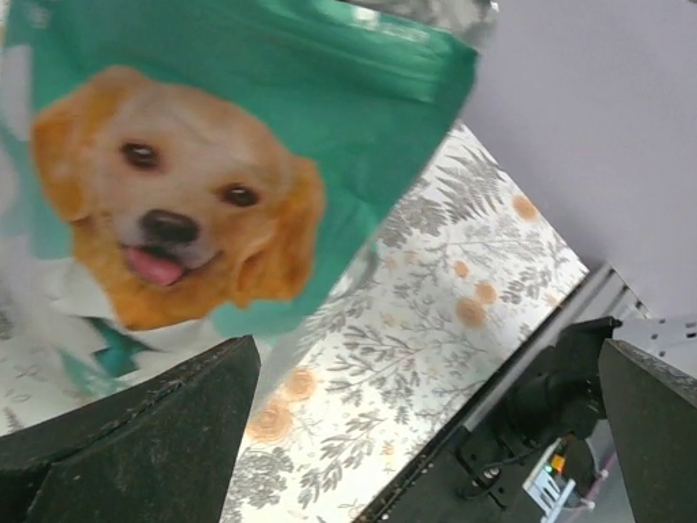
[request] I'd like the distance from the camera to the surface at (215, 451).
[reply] 5.0 in
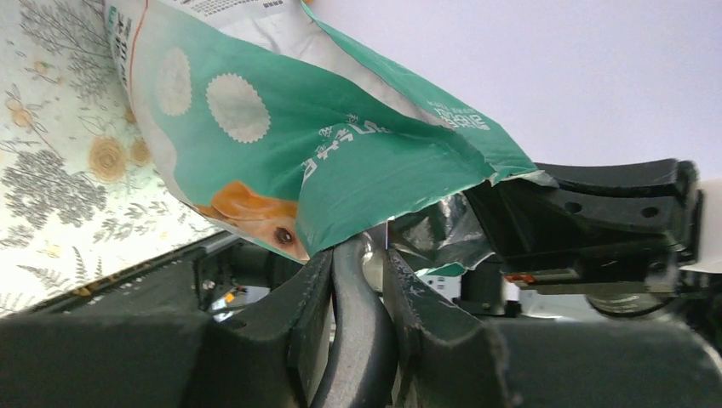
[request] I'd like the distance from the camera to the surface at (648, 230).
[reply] 6.8 in
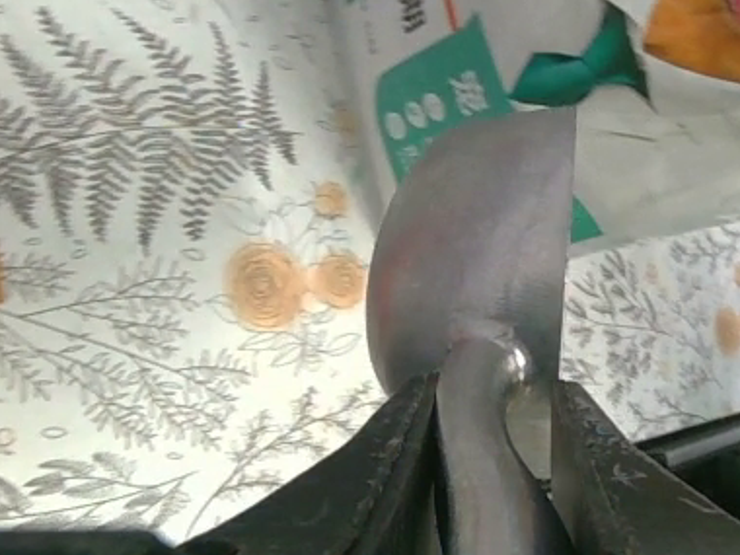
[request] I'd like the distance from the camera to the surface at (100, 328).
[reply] 13.6 in
